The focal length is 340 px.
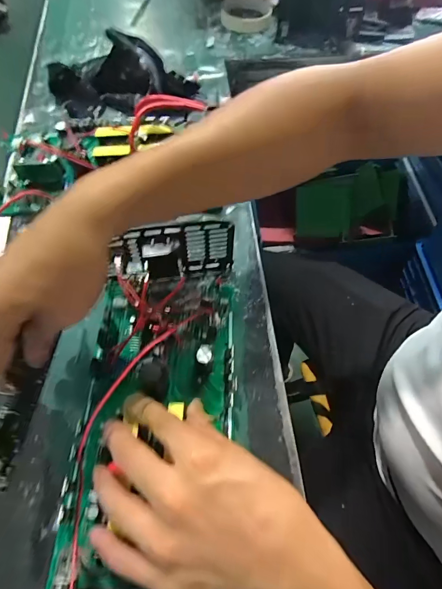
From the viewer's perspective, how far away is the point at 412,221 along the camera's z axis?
109.9 centimetres

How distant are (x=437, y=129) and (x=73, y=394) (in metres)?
0.368

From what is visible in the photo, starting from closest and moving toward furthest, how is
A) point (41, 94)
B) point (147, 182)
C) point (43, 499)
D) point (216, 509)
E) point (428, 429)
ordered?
1. point (216, 509)
2. point (147, 182)
3. point (43, 499)
4. point (428, 429)
5. point (41, 94)

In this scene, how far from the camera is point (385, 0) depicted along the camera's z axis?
63.1 cm

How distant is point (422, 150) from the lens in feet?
0.870

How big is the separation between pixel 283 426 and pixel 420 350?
18.0cm

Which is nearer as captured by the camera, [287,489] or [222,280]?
[287,489]

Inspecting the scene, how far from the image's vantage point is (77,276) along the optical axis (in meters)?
0.213

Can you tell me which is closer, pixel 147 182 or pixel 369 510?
pixel 147 182

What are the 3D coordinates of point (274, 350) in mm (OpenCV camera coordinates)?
(53, 56, 333)

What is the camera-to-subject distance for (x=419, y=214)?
42.11 inches

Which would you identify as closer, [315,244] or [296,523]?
[296,523]

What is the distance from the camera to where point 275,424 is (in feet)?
0.982

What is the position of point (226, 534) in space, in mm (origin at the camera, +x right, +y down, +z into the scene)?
(3, 129, 181)

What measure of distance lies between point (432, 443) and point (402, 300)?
0.288 m

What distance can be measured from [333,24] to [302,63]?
0.304 feet

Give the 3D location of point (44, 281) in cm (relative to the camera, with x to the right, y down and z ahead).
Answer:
(-10.4, -0.7, 20.5)

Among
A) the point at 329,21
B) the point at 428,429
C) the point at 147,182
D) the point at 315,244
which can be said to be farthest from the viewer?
the point at 315,244

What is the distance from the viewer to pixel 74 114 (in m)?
0.467

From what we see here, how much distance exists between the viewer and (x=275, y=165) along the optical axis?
26.8cm

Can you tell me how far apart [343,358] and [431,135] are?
1.120 ft

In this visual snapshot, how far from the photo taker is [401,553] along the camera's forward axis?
1.301 ft

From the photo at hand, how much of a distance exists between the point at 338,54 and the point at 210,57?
0.208 m
